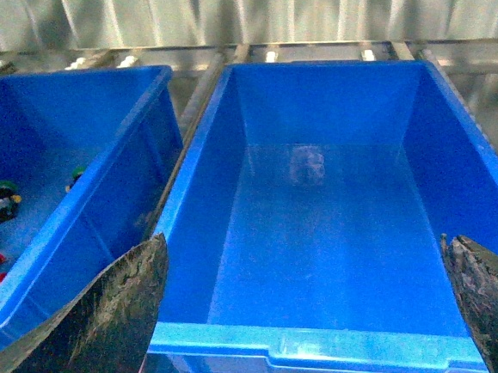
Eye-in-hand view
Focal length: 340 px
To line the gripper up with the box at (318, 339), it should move 2.1 cm right and 14.4 cm down.
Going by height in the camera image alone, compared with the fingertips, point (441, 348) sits lower.
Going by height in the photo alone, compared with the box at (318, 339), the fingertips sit higher.
